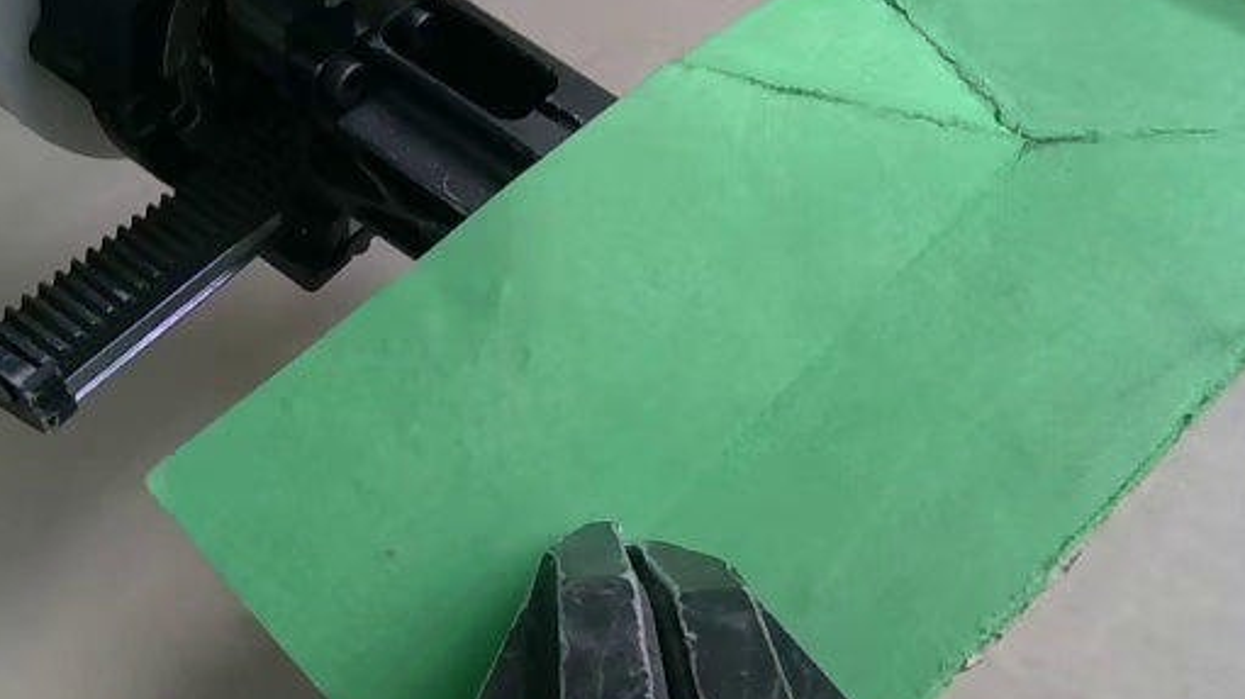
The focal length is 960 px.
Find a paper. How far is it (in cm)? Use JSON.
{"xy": [866, 303], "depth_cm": 11.6}
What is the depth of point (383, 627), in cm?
10.3
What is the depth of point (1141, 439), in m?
0.10
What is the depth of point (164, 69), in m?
0.12
